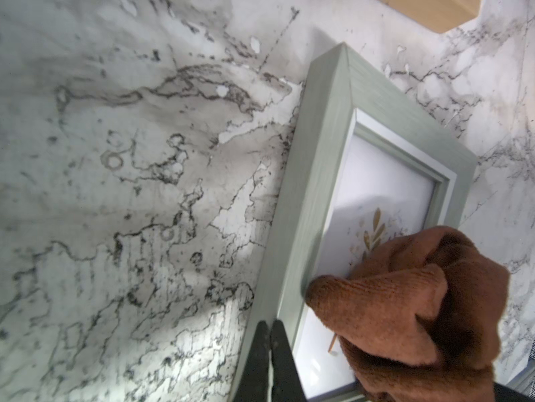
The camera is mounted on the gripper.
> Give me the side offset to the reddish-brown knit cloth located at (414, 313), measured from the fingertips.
2.6 inches to the right
